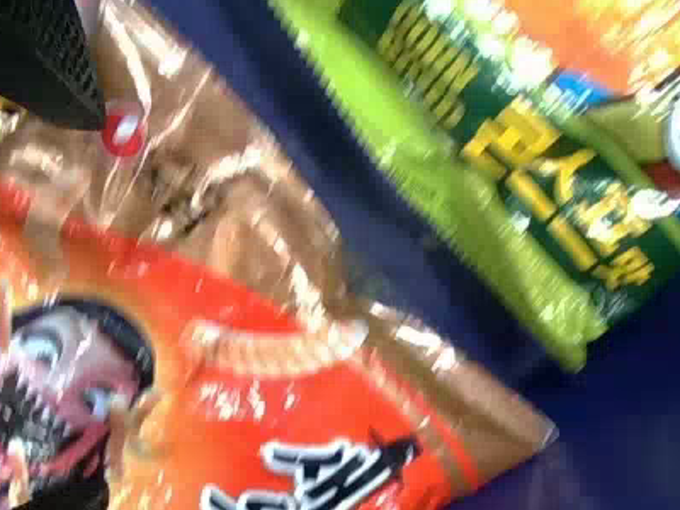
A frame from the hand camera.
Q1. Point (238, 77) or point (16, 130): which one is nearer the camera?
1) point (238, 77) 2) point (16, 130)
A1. 2

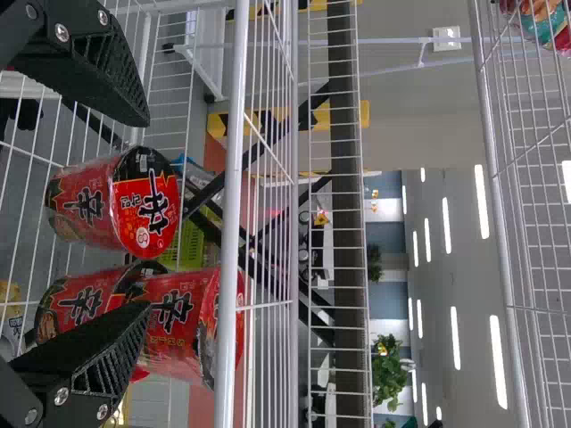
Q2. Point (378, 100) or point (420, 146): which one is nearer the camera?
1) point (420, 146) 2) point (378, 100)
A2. 2

